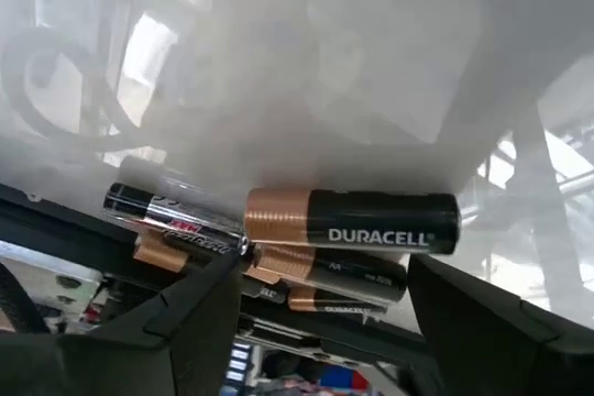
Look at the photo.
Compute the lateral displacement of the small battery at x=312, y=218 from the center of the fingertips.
0.3 centimeters left
